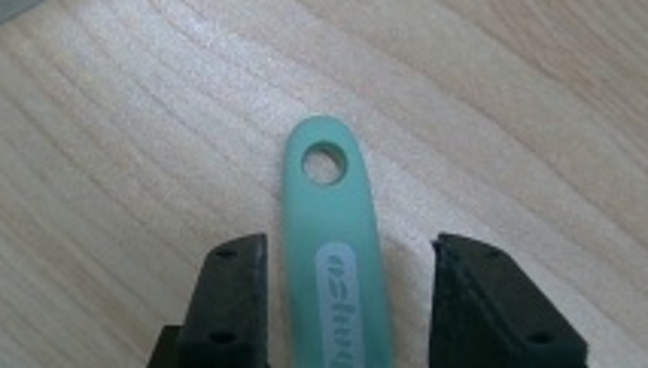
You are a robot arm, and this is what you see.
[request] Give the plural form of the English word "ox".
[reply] Oxen
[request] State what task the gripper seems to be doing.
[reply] It seems to be lining up to grasp the green handle.
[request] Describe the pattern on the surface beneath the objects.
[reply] It has a light wood-grain pattern with streaks running diagonally.
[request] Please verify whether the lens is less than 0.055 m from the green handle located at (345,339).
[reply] No
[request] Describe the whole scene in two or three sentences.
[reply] A green handle with a rounded end and a round hole lies on a light wood-grain surface. Two dark gripper fingers reach in from the bottom of the view, one on either side of it. A small grey area is visible in the top left corner.
